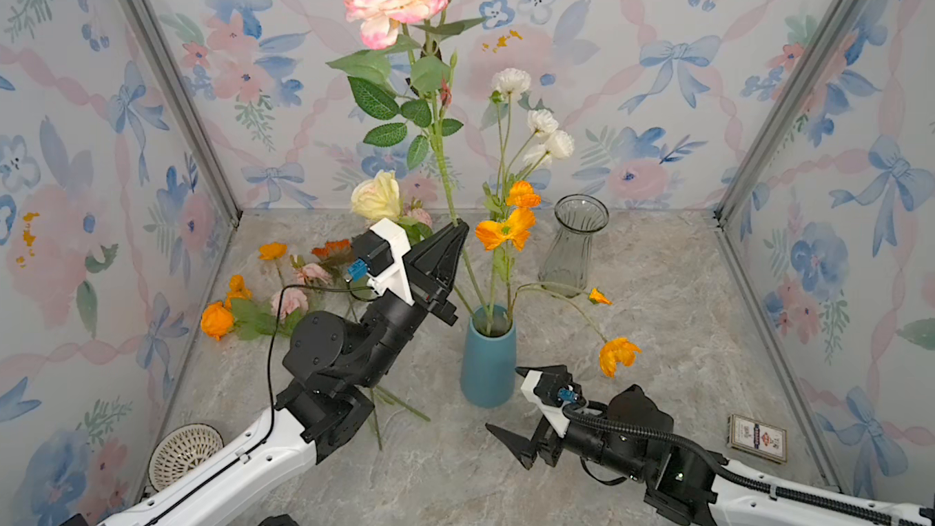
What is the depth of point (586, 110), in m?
1.059
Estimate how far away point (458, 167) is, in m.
1.175
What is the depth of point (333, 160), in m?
1.153
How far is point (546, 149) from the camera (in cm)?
77.3
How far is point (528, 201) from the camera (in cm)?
62.5
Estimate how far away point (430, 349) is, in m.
1.005
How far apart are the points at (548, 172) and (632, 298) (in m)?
0.344
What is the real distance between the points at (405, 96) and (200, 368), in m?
0.785
